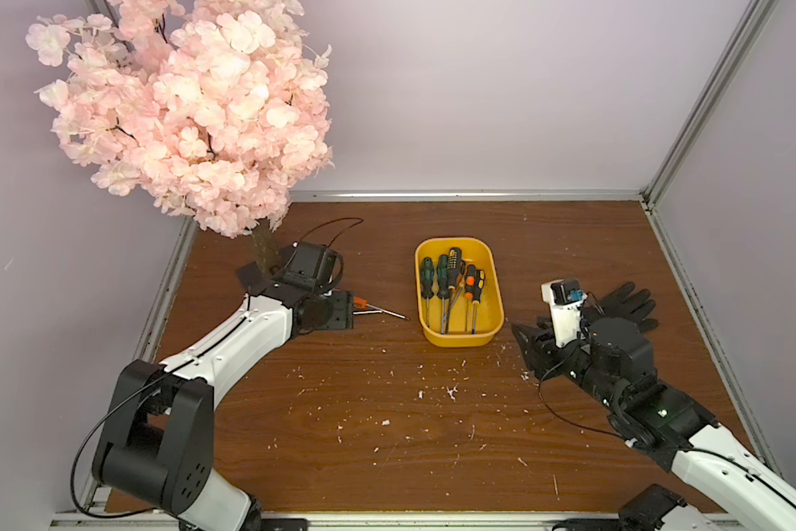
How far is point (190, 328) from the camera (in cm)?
101.0
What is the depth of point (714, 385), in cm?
92.3
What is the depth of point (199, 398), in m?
0.448
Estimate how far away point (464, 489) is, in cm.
80.4
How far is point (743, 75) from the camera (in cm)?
95.3
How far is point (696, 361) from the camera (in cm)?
95.4
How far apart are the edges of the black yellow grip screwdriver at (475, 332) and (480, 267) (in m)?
0.139
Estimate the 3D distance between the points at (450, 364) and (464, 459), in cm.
17.7
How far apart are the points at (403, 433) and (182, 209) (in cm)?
53.0
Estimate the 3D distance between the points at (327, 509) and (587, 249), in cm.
77.7
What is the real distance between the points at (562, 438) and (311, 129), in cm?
67.6
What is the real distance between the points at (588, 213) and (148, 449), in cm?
107.5
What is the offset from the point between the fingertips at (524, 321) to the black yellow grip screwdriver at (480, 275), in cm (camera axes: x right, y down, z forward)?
-2.6, -5.4, 25.5
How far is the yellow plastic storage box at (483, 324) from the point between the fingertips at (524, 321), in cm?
21.5
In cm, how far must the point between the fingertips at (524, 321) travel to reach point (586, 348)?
12.9
